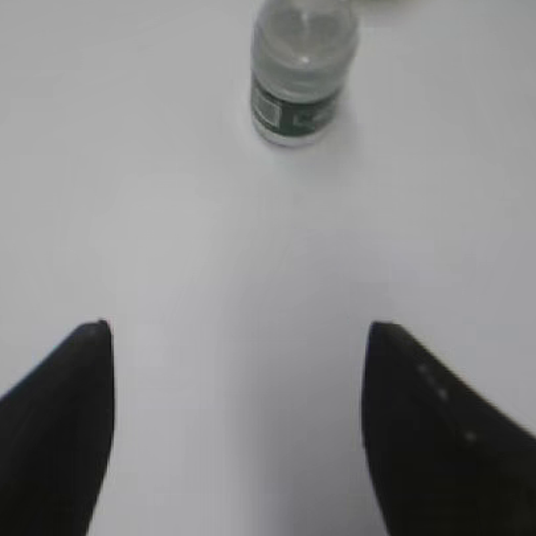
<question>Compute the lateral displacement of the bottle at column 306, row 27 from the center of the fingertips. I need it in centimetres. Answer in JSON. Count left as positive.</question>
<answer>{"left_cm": -3.8}</answer>
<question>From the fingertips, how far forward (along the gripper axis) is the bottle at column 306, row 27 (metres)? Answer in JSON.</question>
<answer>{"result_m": 0.239}</answer>
